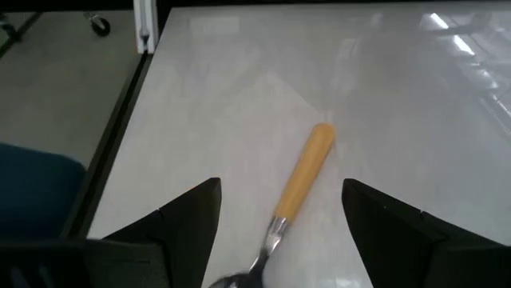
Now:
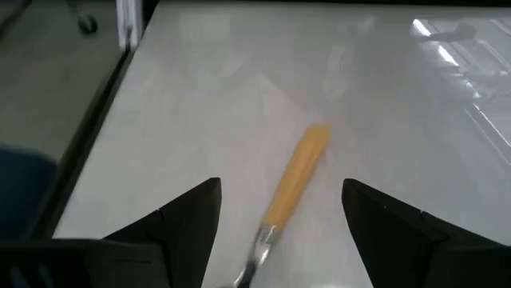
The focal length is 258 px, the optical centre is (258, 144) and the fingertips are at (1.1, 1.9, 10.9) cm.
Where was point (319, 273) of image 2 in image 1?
[329, 263]
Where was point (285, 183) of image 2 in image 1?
[294, 179]
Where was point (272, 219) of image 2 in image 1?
[282, 211]
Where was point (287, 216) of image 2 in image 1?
[296, 209]
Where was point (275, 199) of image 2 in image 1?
[286, 193]
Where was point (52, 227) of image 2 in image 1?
[88, 222]
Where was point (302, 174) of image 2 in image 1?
[310, 171]
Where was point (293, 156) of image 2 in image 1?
[302, 152]
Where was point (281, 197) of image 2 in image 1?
[291, 190]
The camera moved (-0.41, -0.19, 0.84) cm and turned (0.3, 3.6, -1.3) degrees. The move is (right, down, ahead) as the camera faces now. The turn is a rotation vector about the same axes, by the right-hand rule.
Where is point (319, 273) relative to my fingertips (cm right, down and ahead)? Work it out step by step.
In image 1: (329, 263)
Lens distortion: small
Without the rotation = (329, 263) rotated by (-0.3, -3.6, 1.3) degrees = (309, 264)
Parallax in x = 309 − 319 = -10 px
Pixels from centre = 309 − 258 = 51 px
Depth = (focal length × move right − pixels from centre × move ahead) ÷ parallax = (258 × (-0.41) − 51 × 0.84) ÷ (-10) = (-105.78 − 42.84) ÷ (-10) = -148.62 ÷ (-10) = 14.9 cm
Right of the camera = (x − centre x) × depth ÷ focal length = (319 − 258) × 14.9 ÷ 258 = 3.5 cm
Down from the camera = (y − centre y) × depth ÷ focal length = (273 − 144) × 14.9 ÷ 258 = 7.5 cm
Offset = (right, down, depth) − fingertips = (3.5, 7.5, 14.9) − (1.1, 1.9, 10.9) = (2.4, 5.6, 4.0) cm
Between the fingers? no
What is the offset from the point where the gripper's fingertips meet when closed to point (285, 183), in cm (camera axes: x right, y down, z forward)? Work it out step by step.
In image 1: (294, 179)
Lens distortion: small
Without the rotation = (294, 179) rotated by (-0.3, -3.6, 1.3) degrees = (277, 181)
Parallax in x = 277 − 285 = -8 px, too small to triangulate
Estimated depth ≈ 17.5 cm
Right of the camera = (x − centre x) × depth ÷ focal length = (285 − 258) × 17.5 ÷ 258 = 1.8 cm
Down from the camera = (y − centre y) × depth ÷ focal length = (183 − 144) × 17.5 ÷ 258 = 2.6 cm
Offset = (right, down, depth) − fingertips = (1.8, 2.6, 17.5) − (1.1, 1.9, 10.9) = (0.7, 0.7, 6.6) cm
Between the fingers? no
